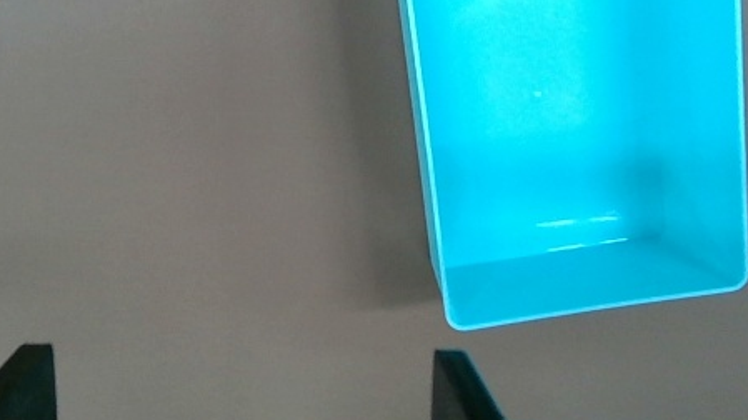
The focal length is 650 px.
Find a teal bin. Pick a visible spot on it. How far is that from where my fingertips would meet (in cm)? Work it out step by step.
Where the fingertips would meet: pixel (249, 360), depth ≈ 16.4 cm
Teal bin: pixel (572, 19), depth ≈ 56.8 cm
Ahead = object depth - fingertip depth = 56.8 - 16.4 = 40.4 cm
Right of the fingertips ≈ 25.8 cm
Down from the fingertips ≈ -15.4 cm
Distance = √(ahead² + right² + down²) = √(40.4² + 25.8² + (-15.4)²) = 50.3 cm
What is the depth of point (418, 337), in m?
0.620
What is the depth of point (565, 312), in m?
0.506
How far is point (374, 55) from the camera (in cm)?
57.7
